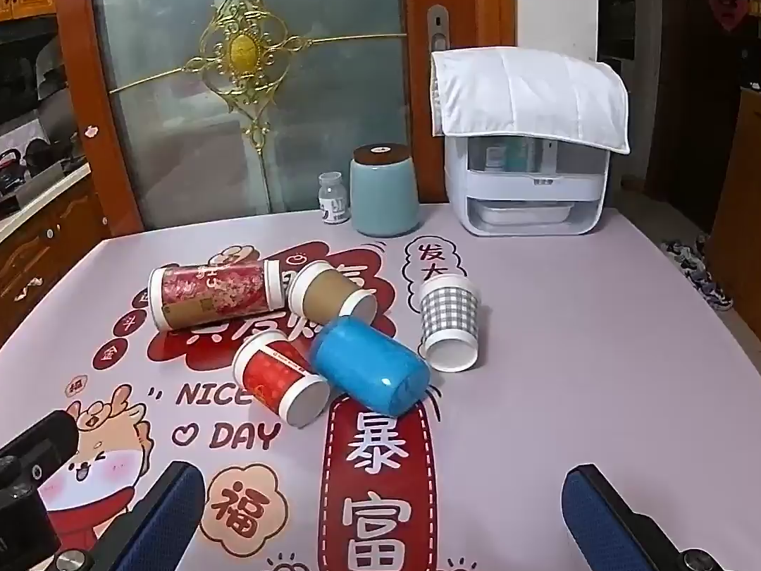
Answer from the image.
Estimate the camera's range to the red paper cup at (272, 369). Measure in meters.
0.385 meters from the camera.
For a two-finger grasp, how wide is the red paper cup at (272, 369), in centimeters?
5.8 centimeters
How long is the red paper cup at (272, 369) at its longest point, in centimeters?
9.9 centimeters, roughly.
